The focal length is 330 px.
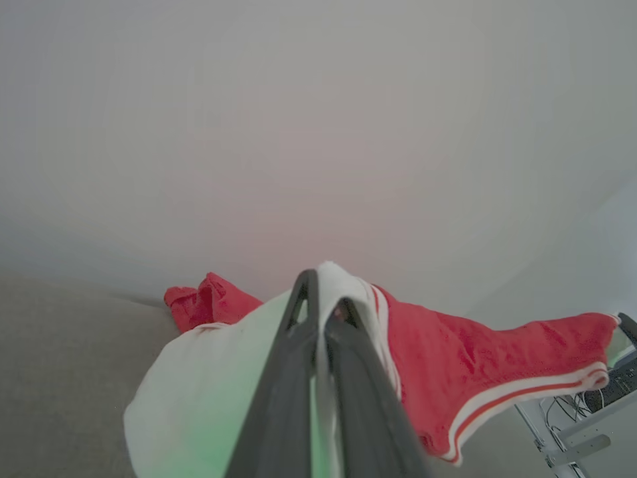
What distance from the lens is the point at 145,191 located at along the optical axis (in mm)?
339

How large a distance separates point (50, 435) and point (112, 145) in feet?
0.784

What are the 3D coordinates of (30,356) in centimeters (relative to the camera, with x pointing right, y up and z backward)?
(-21.3, -8.7, -23.8)

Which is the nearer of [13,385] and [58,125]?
[13,385]

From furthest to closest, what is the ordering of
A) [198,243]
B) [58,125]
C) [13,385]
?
1. [198,243]
2. [58,125]
3. [13,385]

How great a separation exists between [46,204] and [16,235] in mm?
55

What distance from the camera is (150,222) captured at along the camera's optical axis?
1.182 feet

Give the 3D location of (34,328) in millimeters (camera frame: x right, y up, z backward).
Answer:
(-225, -71, -256)

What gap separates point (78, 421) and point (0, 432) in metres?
0.042

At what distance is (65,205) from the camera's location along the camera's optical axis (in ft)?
1.088

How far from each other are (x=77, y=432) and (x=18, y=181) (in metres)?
0.243

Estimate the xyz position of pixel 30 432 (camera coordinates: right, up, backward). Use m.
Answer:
(-0.183, -0.123, -0.203)

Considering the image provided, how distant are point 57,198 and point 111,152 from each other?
0.079m

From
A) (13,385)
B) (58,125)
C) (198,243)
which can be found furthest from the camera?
(198,243)

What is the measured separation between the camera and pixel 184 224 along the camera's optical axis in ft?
1.213

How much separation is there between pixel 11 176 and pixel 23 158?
2.5 centimetres

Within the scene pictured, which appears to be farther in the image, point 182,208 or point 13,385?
point 182,208

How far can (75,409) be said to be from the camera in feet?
0.750

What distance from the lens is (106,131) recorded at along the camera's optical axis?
11.83 inches

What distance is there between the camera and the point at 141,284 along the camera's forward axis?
0.408 meters

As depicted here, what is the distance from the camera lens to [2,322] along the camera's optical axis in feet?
0.805

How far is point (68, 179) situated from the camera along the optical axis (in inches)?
12.48

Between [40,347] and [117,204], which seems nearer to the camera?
[40,347]
